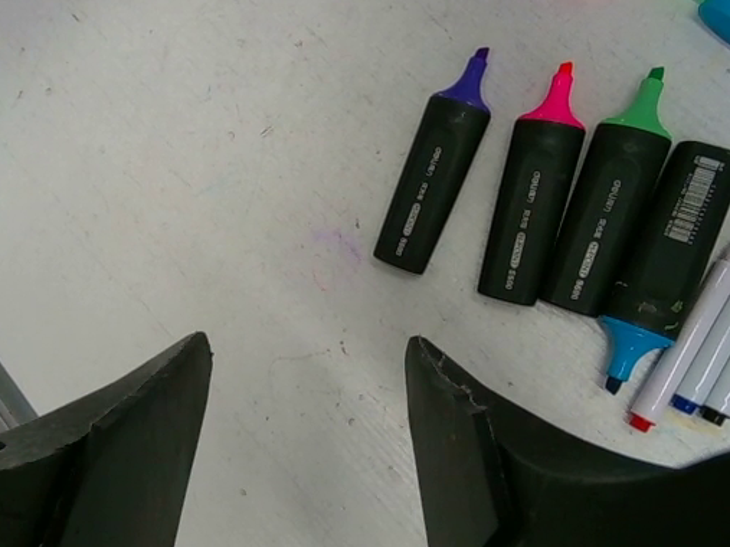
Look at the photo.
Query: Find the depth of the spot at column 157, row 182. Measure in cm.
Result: 29.1
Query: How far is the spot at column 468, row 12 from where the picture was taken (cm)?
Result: 25.5
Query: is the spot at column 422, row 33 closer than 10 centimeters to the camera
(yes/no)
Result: No.
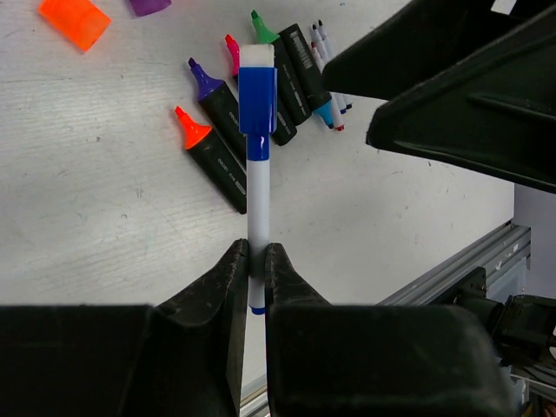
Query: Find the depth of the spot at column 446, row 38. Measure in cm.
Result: 16.7
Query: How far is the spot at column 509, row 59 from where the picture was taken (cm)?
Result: 10.6
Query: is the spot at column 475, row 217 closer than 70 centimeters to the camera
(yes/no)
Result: Yes.
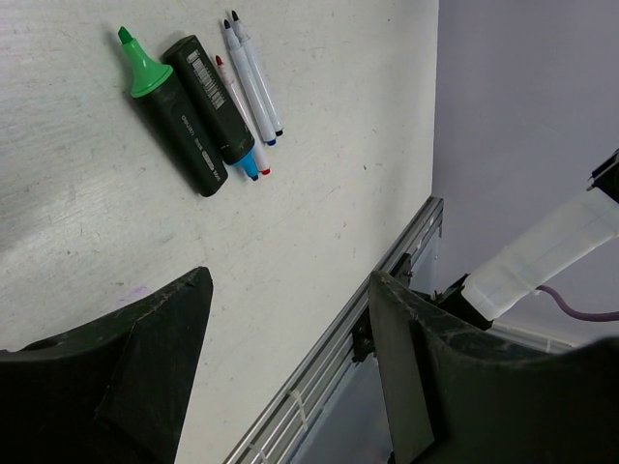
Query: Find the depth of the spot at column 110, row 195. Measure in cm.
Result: 19.3
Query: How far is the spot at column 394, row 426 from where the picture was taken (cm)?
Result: 10.8
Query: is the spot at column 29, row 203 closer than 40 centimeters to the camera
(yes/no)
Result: Yes.
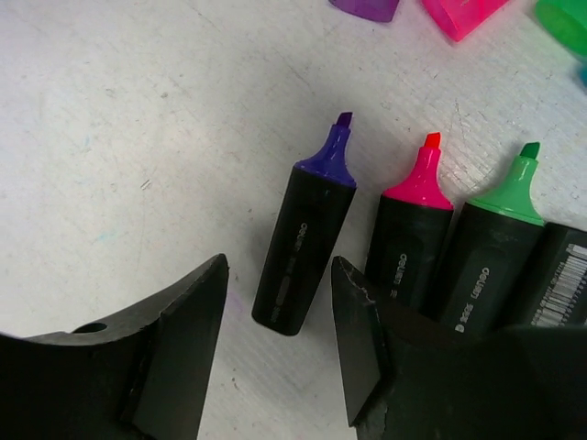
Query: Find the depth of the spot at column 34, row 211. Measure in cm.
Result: 20.4
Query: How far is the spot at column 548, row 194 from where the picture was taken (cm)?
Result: 13.5
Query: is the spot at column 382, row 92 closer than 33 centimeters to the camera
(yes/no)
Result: Yes.
